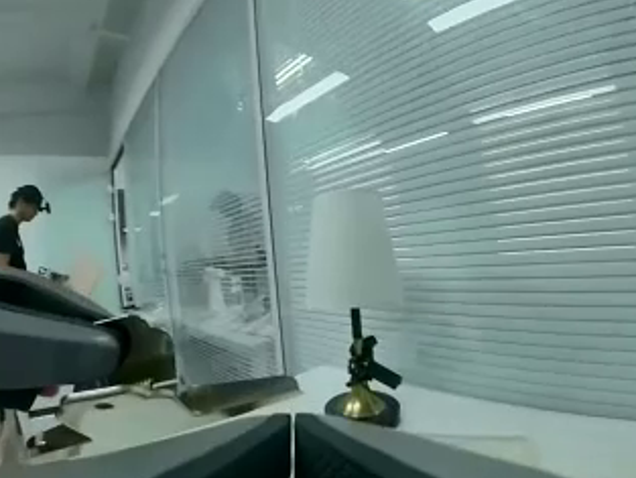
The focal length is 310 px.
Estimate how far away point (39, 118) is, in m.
2.85
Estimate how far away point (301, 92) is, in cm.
80.0
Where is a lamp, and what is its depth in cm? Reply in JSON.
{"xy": [352, 255], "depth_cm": 42.8}
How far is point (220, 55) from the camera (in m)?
1.14
